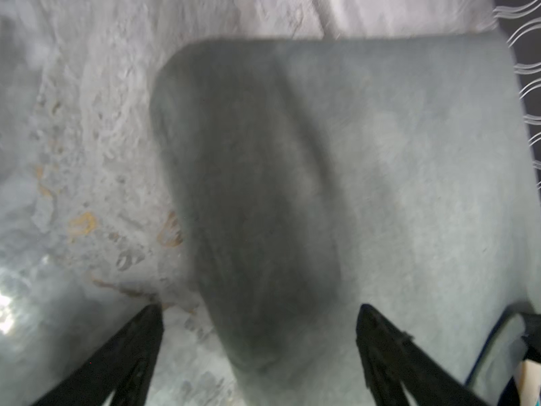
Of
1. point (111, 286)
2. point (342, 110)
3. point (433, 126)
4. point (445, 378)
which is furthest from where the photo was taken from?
point (433, 126)

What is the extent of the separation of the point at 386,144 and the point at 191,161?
108mm

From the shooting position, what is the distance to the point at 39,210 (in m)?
0.077

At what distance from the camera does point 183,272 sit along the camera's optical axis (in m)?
0.104

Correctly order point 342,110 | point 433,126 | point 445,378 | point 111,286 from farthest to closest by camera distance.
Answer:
point 433,126 → point 342,110 → point 111,286 → point 445,378

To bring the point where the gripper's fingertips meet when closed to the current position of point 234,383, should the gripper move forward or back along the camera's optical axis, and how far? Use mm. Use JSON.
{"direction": "forward", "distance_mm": 21}

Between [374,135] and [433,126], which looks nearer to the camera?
[374,135]

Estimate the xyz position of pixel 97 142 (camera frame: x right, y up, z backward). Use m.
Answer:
(-0.068, 0.022, -0.086)

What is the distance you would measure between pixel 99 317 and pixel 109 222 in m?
0.035

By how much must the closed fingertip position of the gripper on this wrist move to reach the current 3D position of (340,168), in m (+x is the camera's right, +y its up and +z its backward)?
(0.040, 0.065, -0.024)

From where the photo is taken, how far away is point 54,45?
0.260 ft

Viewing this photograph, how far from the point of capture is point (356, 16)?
0.155 metres

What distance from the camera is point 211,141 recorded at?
105mm

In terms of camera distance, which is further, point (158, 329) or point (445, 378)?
point (158, 329)

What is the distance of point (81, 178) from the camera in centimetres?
8.4

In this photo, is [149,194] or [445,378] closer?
[445,378]

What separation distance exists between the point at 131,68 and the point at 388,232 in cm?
14.9

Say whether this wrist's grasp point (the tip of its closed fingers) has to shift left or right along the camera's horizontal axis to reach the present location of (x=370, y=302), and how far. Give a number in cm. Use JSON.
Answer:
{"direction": "right", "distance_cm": 6.2}

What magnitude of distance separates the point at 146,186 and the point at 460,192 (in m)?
0.193

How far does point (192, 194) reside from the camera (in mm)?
103

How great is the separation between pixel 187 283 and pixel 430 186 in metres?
0.152

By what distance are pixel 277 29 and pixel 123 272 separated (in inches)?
5.50

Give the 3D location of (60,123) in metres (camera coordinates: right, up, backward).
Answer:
(-0.078, 0.027, -0.080)

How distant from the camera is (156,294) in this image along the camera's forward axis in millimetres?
98

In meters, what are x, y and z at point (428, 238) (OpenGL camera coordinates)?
(0.099, -0.021, -0.147)

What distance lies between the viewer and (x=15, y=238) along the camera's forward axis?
0.074 metres

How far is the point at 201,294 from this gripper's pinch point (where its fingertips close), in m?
0.032
